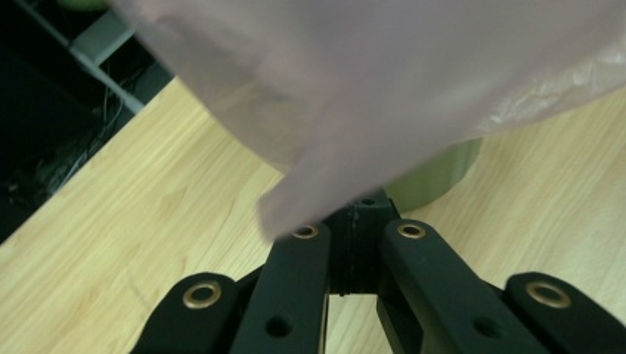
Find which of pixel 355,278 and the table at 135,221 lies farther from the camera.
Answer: the table at 135,221
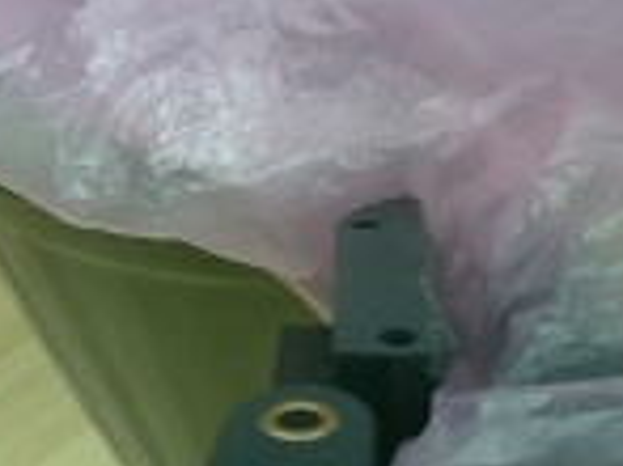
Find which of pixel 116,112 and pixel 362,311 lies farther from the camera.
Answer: pixel 116,112
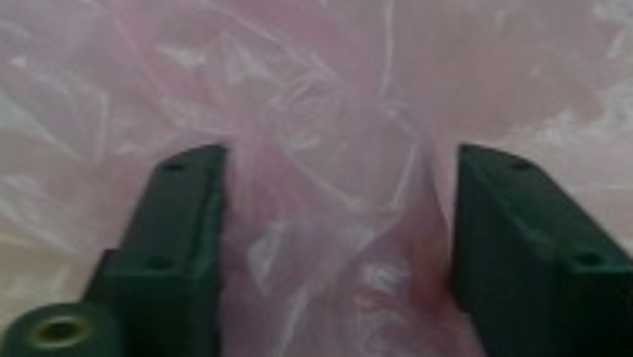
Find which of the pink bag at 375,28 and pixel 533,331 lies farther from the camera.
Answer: the pink bag at 375,28
